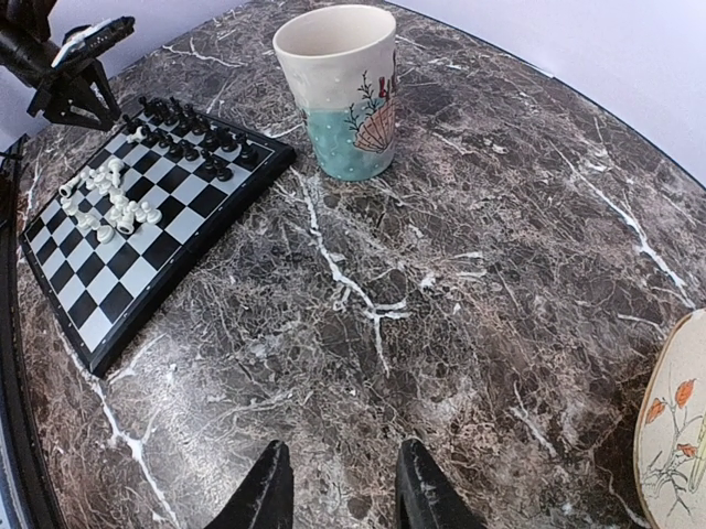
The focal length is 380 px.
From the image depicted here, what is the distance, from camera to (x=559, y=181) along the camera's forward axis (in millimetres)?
311

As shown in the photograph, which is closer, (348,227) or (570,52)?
(348,227)

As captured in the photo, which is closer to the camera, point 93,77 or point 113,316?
point 113,316

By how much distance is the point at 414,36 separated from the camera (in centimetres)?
47.1

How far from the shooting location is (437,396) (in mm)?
240

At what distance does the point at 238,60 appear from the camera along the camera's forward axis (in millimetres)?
508

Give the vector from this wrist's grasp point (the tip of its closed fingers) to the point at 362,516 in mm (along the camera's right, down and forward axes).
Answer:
(12, 110, 113)

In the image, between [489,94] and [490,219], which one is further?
[489,94]

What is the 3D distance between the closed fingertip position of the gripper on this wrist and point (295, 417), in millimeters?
165

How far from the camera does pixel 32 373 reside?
0.292 meters

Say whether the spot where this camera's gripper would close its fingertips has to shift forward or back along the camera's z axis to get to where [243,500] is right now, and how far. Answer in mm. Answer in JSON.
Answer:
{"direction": "back", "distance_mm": 30}

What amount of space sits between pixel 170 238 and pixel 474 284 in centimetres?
26.6

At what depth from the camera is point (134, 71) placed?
581 millimetres

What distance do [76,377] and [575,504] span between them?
16.50 inches

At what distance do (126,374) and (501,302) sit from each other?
311 millimetres

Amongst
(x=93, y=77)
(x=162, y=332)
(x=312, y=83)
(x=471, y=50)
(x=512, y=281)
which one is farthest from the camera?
(x=471, y=50)

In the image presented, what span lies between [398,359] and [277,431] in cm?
9.9

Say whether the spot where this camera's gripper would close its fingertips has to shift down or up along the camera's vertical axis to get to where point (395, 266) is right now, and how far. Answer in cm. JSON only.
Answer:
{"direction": "up", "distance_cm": 5.1}

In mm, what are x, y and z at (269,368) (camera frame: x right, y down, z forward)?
(-54, 76, 267)

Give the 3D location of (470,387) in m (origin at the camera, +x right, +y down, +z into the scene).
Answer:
(0.087, 0.083, 0.239)

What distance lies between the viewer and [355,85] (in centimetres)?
24.4

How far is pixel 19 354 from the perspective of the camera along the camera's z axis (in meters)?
0.305

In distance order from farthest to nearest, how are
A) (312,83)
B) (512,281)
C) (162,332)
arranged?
1. (162,332)
2. (512,281)
3. (312,83)

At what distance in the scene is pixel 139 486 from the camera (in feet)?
0.753

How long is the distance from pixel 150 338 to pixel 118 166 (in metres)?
0.219

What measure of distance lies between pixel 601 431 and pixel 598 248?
0.497ft

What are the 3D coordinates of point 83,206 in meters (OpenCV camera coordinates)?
(-0.308, -0.070, 0.373)
